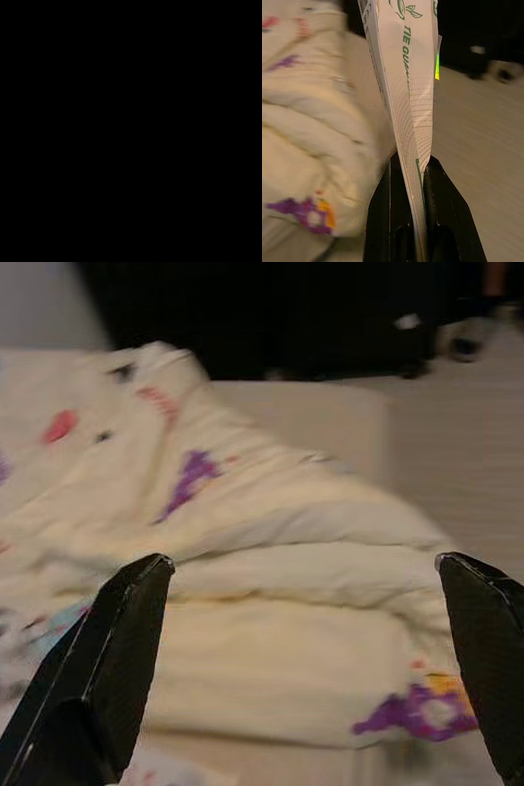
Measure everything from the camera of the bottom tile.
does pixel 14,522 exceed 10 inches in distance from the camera yep
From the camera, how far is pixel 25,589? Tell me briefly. Maybe 19.9 inches.
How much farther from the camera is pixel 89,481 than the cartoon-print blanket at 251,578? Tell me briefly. I'd say 3.5 inches.
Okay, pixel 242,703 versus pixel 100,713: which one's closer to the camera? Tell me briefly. Pixel 100,713 is nearer the lens.
